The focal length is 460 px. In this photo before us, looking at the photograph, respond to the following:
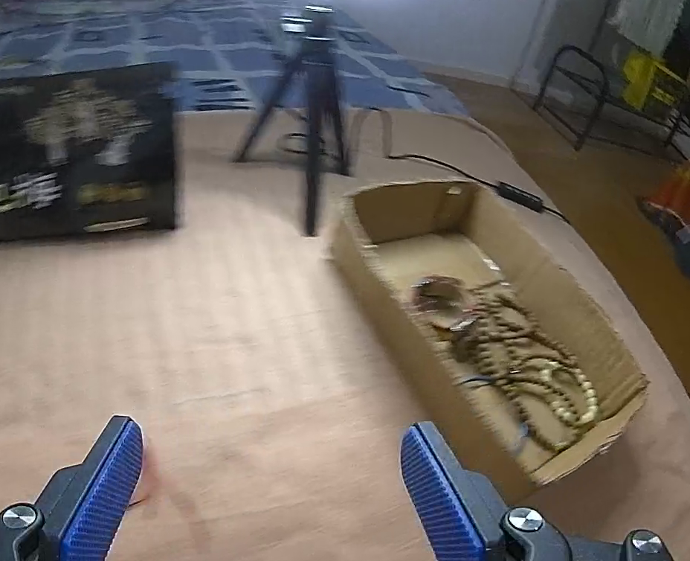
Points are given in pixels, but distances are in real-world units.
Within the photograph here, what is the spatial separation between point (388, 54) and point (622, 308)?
28.22 inches

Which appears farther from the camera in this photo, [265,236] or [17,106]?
[265,236]

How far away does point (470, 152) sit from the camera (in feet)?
2.05

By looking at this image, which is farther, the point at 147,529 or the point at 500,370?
the point at 500,370

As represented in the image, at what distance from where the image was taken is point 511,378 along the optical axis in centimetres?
33.7

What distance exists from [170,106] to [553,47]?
2.27m

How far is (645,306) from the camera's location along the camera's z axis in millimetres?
1080

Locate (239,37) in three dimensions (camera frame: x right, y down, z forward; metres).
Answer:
(-0.192, -0.492, 0.814)

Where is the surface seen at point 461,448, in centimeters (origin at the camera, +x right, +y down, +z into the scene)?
(8.0, 10.8, 28.1)

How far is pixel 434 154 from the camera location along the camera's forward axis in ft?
1.93

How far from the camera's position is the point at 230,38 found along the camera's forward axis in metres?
0.81

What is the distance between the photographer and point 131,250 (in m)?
0.35

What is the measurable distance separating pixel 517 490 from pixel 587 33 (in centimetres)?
250.4

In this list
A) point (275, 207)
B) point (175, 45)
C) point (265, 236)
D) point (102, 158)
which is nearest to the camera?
point (102, 158)

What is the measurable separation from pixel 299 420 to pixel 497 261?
256 millimetres

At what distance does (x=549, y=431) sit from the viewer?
31.9cm

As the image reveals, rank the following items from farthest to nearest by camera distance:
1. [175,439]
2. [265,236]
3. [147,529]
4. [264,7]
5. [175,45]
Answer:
[264,7] > [175,45] > [265,236] > [175,439] > [147,529]

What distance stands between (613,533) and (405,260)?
0.30 metres

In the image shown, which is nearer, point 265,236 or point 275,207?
point 265,236

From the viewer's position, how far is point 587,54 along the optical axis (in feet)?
5.02

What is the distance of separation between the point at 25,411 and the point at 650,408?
539 millimetres

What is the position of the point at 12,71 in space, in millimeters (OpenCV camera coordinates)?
(-560, -387, 586)

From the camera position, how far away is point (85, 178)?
0.32m
